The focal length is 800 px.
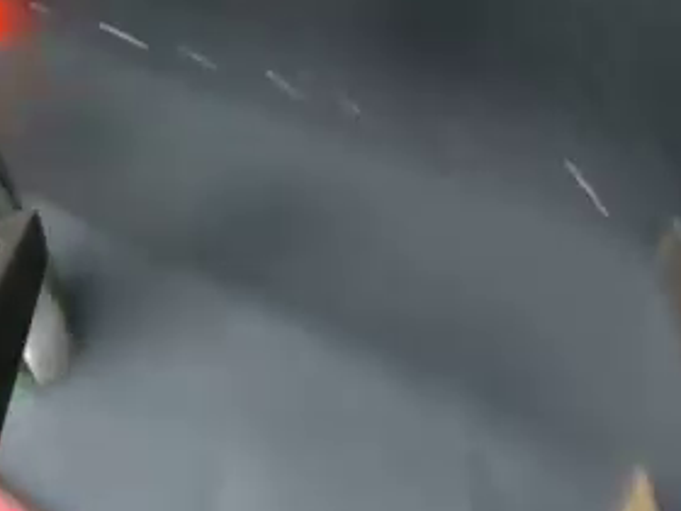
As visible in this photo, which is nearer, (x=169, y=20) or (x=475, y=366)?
(x=475, y=366)

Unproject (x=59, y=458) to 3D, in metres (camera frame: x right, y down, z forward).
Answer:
(-0.131, 0.095, 0.360)

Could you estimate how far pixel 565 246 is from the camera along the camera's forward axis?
17.69 inches

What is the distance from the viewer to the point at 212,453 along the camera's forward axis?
14.22 inches

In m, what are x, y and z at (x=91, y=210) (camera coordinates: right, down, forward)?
(-0.152, -0.027, 0.474)

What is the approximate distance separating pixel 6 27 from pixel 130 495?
430 mm

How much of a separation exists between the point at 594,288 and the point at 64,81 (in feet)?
1.32

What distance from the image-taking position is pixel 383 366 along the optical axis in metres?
0.39

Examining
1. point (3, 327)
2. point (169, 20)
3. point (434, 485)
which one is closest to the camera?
point (3, 327)

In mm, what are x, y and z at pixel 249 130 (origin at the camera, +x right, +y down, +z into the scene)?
(-61, -84, 529)

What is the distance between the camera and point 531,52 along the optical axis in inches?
16.56

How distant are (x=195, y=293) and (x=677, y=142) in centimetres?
26.4

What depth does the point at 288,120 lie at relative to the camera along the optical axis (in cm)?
53.3

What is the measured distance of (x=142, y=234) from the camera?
0.46 metres

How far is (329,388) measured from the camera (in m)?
0.38

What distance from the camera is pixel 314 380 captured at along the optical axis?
1.272 feet

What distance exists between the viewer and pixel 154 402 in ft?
1.25

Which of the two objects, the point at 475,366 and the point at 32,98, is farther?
the point at 32,98

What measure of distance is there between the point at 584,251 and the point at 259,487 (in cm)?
22.4

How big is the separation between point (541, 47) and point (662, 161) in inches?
3.46

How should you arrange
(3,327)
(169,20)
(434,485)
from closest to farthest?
(3,327) < (434,485) < (169,20)

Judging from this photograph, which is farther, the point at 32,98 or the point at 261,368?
the point at 32,98
